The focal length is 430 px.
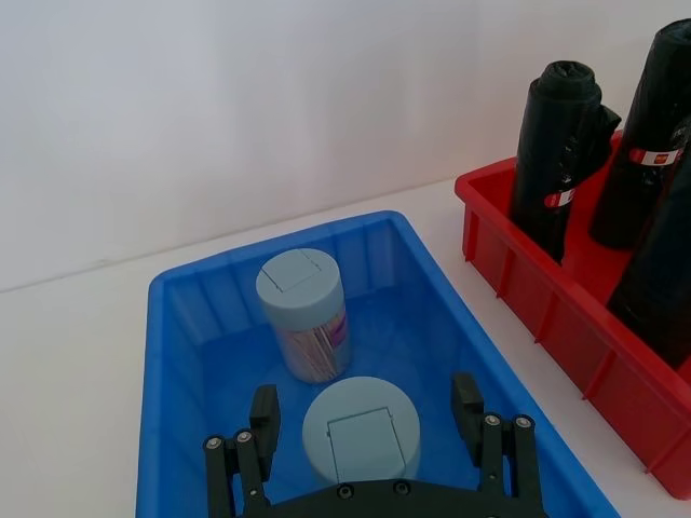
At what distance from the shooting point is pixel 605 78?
434mm

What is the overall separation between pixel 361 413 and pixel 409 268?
130 millimetres

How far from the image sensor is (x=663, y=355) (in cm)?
21.8

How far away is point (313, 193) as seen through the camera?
41.1cm

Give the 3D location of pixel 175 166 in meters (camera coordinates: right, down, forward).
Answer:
(-0.143, -0.072, 0.352)

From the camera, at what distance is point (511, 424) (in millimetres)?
153

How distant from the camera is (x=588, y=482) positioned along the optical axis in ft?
0.522

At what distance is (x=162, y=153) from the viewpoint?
341 millimetres

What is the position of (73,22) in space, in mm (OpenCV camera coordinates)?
(-177, -150, 273)

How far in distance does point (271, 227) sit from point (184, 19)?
0.615 ft

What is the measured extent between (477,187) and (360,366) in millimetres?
164

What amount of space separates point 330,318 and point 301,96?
0.660ft

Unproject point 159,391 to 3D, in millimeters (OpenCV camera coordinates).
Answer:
(-90, 66, 202)

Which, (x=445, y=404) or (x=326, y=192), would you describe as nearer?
(x=445, y=404)

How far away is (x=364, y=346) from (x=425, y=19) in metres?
0.263

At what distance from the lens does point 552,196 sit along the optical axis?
260mm

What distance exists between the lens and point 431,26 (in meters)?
0.346

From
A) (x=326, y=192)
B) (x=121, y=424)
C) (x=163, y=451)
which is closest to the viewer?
(x=163, y=451)

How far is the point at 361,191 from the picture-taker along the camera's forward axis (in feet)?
1.401

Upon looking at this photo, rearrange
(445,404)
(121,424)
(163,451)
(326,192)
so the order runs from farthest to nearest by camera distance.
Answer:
1. (326,192)
2. (121,424)
3. (445,404)
4. (163,451)

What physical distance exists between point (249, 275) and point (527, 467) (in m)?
0.202

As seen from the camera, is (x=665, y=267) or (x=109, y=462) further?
(x=109, y=462)

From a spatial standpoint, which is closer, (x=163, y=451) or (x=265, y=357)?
(x=163, y=451)
